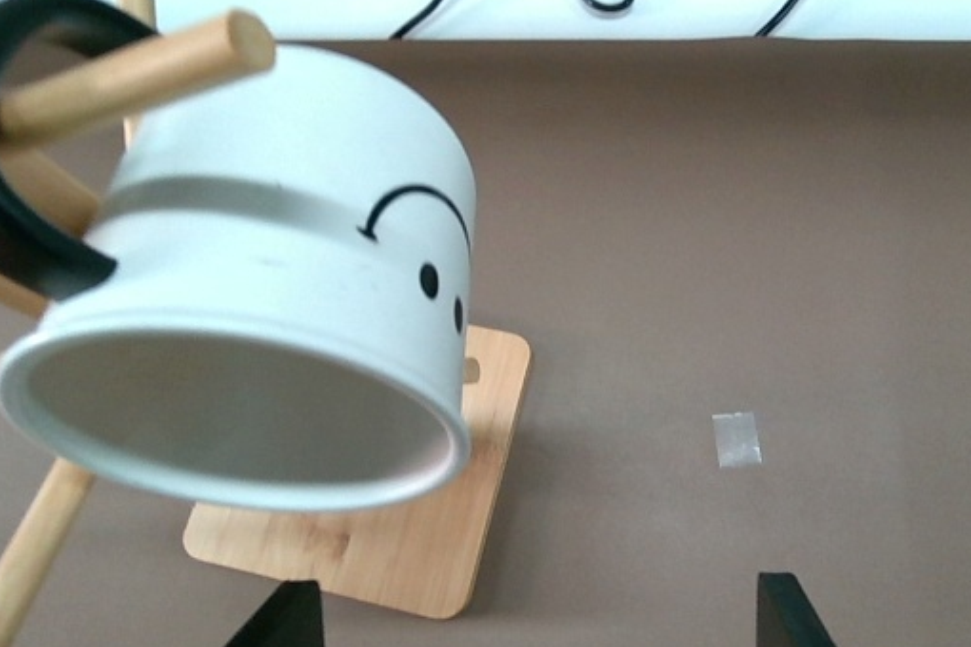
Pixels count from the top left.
Q1. If the image were cropped to keep only x >= width / 2, would the cup be cut out?
A1. yes

Q2. Relative to the cup, is a leftward gripper move in the camera view a move away from or toward it?
A2. toward

Q3. Sweeping a ruler's edge top-to-bottom across the picture, which object does it meet first, the wooden block at (408, 558) or the cup?
A3. the cup

Q4. If depth keying removed only the more distant of the cup and the wooden block at (408, 558), would the wooden block at (408, 558) disappear from the picture?
A4. yes

Q5. With fake shallow focus locked on the nearest part of the scene, which of the cup or the wooden block at (408, 558) would look crisper?
A5. the cup

